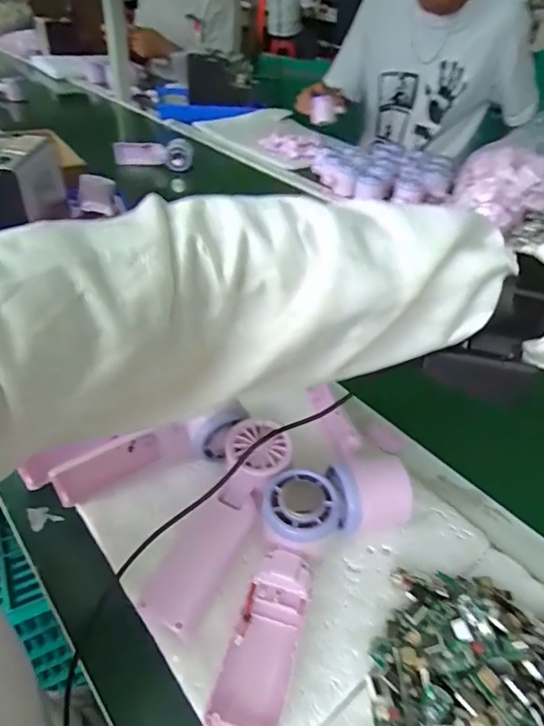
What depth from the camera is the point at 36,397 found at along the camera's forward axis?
0.210m

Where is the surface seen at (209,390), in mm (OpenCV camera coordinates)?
(-35, 15, 267)

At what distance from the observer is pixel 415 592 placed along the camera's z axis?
0.338 meters

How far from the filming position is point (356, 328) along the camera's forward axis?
0.850 feet

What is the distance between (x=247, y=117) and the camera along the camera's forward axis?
4.400 ft

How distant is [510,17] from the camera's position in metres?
1.093

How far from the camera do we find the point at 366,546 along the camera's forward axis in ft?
1.247

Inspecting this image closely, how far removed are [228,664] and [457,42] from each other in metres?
1.356

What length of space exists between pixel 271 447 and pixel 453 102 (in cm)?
119.2

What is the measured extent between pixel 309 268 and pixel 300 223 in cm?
2.4

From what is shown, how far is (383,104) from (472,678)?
1361mm

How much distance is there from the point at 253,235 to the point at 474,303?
0.425 feet

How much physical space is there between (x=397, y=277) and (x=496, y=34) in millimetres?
1203

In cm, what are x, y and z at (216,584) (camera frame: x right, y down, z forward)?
(-3.9, 15.7, 34.3)

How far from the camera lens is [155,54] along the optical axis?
1637 millimetres

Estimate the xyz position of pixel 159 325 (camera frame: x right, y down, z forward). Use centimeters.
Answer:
(-5.4, -1.8, 23.2)

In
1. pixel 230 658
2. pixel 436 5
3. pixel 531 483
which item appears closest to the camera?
pixel 230 658

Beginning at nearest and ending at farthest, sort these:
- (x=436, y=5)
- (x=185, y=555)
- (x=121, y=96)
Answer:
(x=185, y=555) < (x=436, y=5) < (x=121, y=96)

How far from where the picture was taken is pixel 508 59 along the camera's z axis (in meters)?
1.164

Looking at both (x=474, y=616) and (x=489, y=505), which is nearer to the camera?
(x=474, y=616)

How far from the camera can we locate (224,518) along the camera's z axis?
1.191ft

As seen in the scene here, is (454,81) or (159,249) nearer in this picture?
(159,249)

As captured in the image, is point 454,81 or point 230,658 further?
point 454,81
